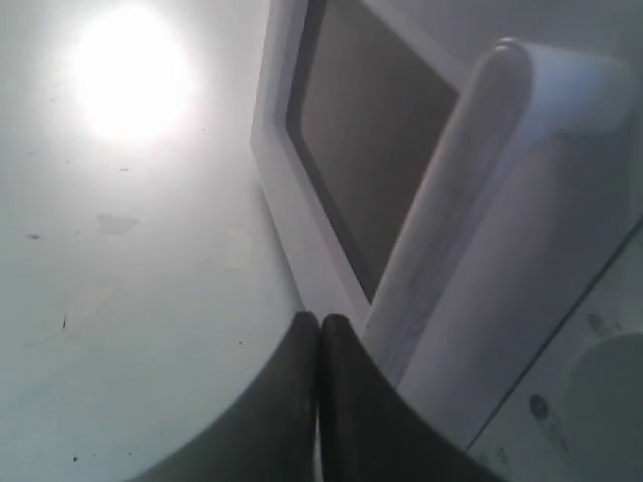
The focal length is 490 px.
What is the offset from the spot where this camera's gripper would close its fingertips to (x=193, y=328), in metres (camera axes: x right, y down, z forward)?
(-0.063, 0.022, 0.127)

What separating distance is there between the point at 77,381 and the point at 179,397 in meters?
0.044

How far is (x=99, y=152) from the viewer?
0.347m

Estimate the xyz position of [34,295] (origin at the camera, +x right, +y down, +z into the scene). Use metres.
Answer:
(-0.141, 0.036, 0.246)

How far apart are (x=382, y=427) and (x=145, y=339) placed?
0.192 meters

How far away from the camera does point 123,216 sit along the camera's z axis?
0.984 feet

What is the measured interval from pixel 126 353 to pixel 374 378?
17.7 cm

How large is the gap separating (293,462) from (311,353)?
1.34 inches

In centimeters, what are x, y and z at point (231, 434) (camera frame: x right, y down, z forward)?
(-1.2, 2.9, 6.8)

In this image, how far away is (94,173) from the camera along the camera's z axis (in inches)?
12.90

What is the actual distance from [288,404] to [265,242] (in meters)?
0.228

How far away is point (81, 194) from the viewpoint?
0.309 metres

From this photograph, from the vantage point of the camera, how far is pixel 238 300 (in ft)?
0.871

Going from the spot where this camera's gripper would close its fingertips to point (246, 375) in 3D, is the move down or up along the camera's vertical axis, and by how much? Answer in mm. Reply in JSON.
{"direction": "down", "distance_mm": 40}

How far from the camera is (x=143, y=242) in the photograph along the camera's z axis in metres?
0.286

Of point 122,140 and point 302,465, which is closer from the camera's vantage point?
point 302,465

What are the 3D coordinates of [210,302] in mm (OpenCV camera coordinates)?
(-58, 43, 261)

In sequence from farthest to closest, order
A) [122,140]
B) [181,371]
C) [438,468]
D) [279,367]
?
1. [122,140]
2. [181,371]
3. [279,367]
4. [438,468]

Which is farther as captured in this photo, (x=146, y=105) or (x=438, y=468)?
(x=146, y=105)

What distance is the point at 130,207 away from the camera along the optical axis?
30.7cm

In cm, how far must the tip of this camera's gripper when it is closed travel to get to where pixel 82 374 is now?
14.8

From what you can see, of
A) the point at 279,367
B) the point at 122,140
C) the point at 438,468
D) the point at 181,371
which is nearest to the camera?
the point at 438,468

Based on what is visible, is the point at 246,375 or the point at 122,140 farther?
the point at 122,140

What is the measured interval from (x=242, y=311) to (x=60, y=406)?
90mm

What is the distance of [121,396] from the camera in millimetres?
215

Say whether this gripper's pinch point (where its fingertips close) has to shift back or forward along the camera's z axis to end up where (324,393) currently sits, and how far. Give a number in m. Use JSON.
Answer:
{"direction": "back", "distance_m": 0.024}

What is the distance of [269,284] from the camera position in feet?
0.912
